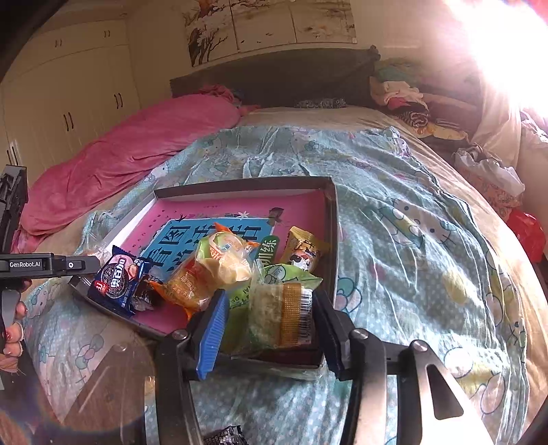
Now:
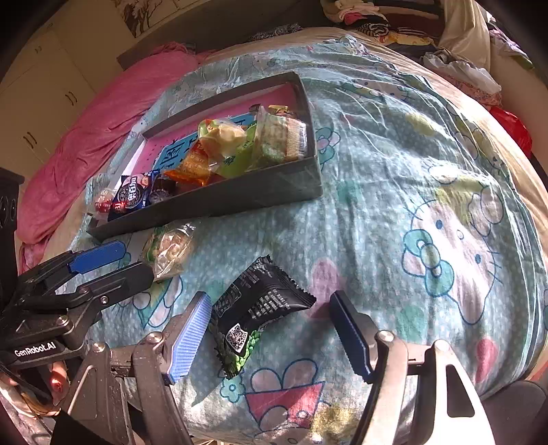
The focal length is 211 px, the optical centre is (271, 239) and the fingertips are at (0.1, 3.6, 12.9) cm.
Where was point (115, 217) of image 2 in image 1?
[94, 296]
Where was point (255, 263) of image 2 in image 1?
[223, 433]
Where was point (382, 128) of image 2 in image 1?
[412, 291]
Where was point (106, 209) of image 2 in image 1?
[88, 281]
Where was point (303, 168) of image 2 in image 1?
[297, 370]
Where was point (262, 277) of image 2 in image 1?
out of view
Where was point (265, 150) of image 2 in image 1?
[254, 332]
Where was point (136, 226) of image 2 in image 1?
[113, 319]
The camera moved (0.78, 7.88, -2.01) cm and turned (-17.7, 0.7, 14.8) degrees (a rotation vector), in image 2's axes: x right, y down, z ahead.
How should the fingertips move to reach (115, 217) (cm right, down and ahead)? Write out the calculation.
Same point in image 1: (94, 296)
Lens distortion: too large to triangulate
Depth by eye ≈ 19.2 cm
Right of the camera ≈ -18.0 cm
Down from the camera ≈ -2.6 cm
Offset = (right, down, depth) - fingertips = (-18.0, -2.6, 19.2) - (0.1, 3.6, 12.9) = (-18.1, -6.2, 6.3) cm
Between the fingers? no
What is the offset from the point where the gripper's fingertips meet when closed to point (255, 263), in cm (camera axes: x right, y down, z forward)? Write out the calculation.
Same point in image 1: (223, 433)
Lens distortion: too large to triangulate
Depth by eye ≈ 14.0 cm
Right of the camera = (x - centre x) * depth / focal length = (255 - 271) * 14.0 / 211 = -1.1 cm
Down from the camera = (y - centre y) * depth / focal length = (263 - 239) * 14.0 / 211 = 1.6 cm
Offset = (right, down, depth) - fingertips = (-1.1, 1.6, 14.0) - (0.1, 3.6, 12.9) = (-1.2, -2.0, 1.1) cm
Between the fingers? no
